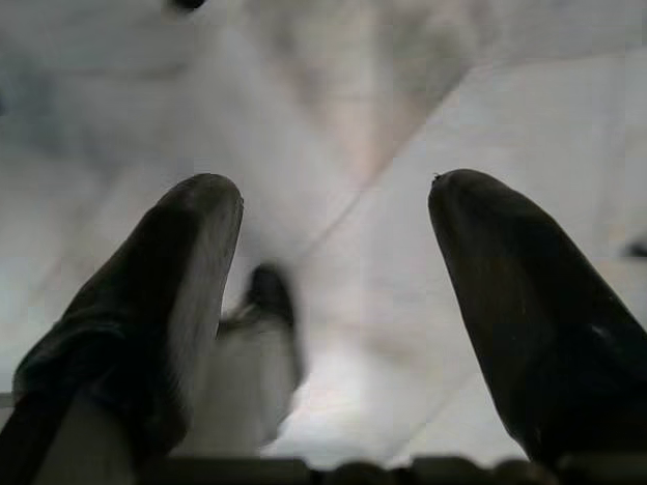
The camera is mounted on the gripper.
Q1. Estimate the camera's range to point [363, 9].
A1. 59.8 cm

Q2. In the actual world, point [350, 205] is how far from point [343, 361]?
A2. 24.5 cm

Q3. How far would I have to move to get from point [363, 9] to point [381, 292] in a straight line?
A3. 42.1 cm

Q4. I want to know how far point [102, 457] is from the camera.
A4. 6.3 cm

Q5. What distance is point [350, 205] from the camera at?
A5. 63.0 cm

